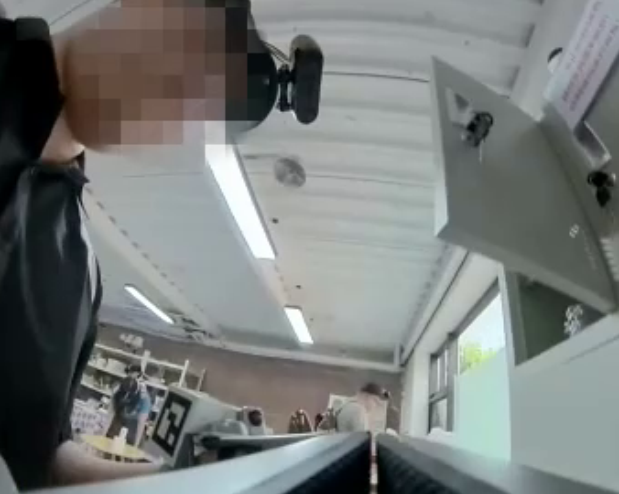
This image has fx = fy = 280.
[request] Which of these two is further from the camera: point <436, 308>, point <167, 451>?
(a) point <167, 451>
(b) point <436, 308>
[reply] b
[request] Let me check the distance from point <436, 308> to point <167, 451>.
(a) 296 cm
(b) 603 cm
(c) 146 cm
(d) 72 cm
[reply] a
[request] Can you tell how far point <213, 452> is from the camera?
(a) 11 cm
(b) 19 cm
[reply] b
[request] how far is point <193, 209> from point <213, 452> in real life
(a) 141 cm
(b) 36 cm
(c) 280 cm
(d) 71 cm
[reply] c
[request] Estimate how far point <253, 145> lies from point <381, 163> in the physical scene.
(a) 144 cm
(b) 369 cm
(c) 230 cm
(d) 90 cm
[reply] d
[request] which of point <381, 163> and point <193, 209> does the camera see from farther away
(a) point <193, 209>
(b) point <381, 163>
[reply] a
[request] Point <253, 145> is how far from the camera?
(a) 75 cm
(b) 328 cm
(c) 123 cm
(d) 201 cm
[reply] d
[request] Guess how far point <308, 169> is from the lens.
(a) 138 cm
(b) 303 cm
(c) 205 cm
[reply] c
